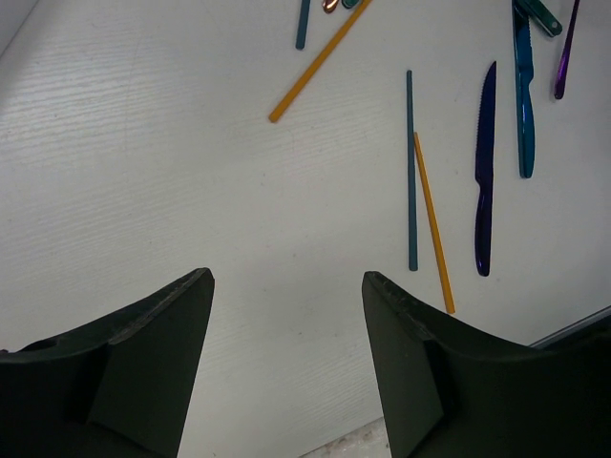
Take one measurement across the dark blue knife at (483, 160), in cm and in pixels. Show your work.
True size ~ 20.0 cm
Edges: (481, 275), (486, 74)
Size in pixels = sqrt((486 - 481)**2 + (275 - 74)**2) = 201 px
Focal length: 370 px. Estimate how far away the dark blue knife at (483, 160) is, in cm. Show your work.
Distance = focal length * true size / size in pixels = 370 * 20.0 / 201 = 36.8 cm
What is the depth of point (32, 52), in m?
0.252
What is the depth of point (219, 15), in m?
0.284
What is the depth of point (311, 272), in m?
0.334
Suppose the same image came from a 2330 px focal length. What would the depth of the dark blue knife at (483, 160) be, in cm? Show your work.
Distance = focal length * true size / size in pixels = 2330 * 20.0 / 201 = 231.8 cm
